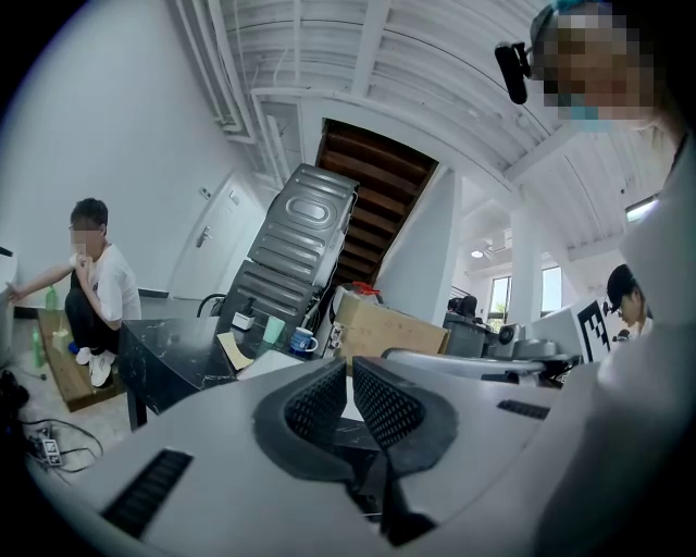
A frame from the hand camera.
### How far does the camera sit from the point at (305, 270), in feet?
3.2 ft from the camera.

### So how far away from us is the point at (382, 249) in this picture, in feet?
The point at (382, 249) sits about 7.4 ft away.

### Compare the depth of the point at (336, 276) and the point at (361, 254). Which is farther?
The point at (336, 276), I'd say.

